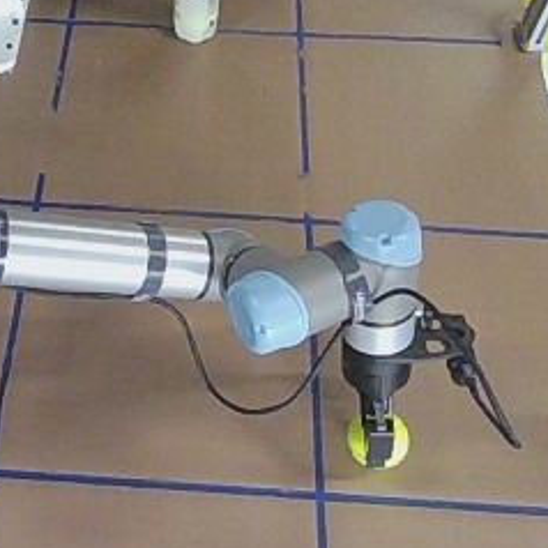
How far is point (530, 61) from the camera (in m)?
1.421
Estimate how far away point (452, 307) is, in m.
1.156
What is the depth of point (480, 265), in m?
1.196
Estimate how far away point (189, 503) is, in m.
1.004
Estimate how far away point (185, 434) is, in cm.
105.2
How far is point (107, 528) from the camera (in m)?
0.985
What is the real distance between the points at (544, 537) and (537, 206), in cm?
49.5
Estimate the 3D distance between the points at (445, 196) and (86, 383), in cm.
60.3
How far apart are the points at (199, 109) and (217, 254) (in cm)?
52.9
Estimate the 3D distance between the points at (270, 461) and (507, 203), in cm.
55.0
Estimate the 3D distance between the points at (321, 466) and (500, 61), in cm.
80.0
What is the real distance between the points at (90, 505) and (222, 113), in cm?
65.2
